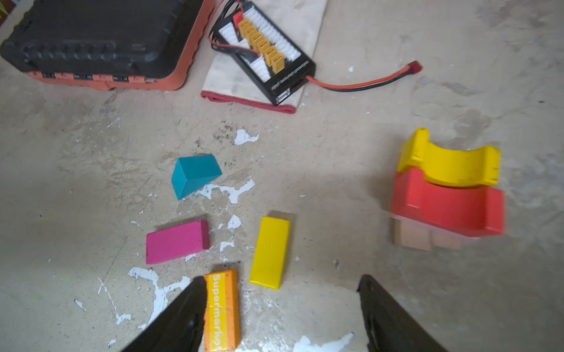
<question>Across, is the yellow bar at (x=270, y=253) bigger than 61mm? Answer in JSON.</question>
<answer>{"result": false}</answer>
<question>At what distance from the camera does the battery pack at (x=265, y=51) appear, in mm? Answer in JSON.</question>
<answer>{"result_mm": 242}</answer>
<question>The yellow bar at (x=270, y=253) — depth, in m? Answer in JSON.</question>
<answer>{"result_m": 0.187}</answer>
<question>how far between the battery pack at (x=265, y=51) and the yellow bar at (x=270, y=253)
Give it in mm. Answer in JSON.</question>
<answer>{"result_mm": 217}</answer>
